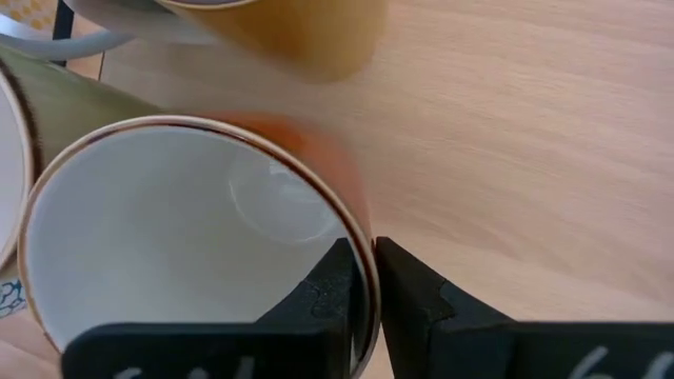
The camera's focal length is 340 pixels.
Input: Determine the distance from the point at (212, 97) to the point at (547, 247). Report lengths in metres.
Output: 0.23 metres
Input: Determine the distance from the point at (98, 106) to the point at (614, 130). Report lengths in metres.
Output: 0.26 metres
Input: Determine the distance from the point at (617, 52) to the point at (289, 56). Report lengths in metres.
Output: 0.18 metres
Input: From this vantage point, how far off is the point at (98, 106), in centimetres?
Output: 14 centimetres
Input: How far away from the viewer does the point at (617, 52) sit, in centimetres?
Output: 18 centimetres
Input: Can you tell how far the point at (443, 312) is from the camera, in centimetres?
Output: 6 centimetres
